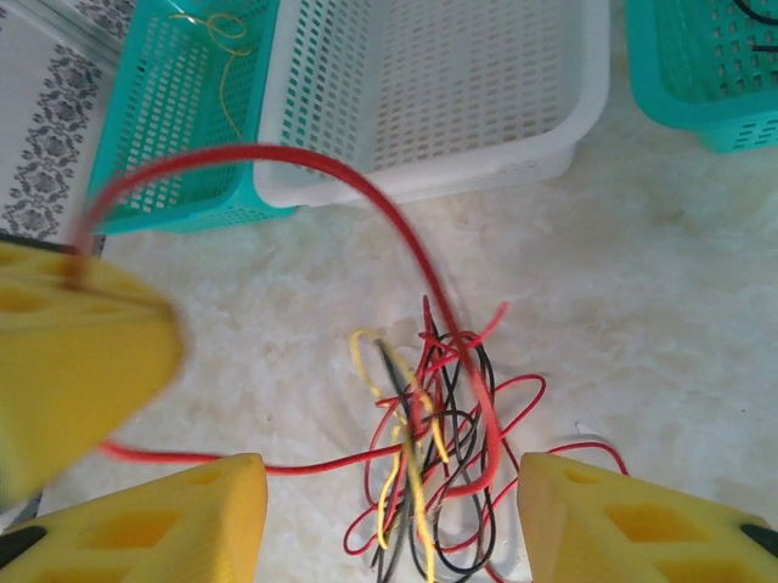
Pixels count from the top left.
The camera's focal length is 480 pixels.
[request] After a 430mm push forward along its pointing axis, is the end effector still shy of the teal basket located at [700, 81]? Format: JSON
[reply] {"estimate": false}
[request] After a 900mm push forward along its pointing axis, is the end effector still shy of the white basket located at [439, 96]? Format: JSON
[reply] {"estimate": false}
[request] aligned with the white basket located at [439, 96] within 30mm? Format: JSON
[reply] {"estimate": false}
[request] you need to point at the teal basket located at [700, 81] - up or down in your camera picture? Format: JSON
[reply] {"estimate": "up"}
